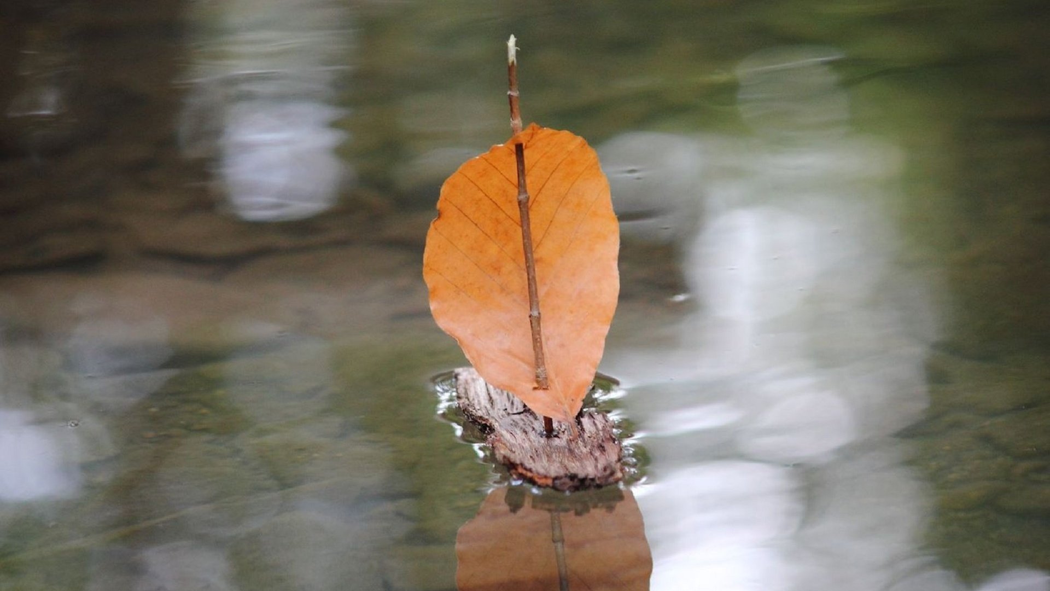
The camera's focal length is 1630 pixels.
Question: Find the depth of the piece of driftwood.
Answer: 0.582 m

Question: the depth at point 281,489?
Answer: 0.591 m

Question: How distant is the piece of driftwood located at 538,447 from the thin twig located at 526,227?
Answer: 0.080 m

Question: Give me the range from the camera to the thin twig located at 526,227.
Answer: 0.562 m

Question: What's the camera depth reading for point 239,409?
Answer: 0.655 m

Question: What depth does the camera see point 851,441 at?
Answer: 0.599 m

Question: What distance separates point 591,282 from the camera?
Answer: 0.573 m

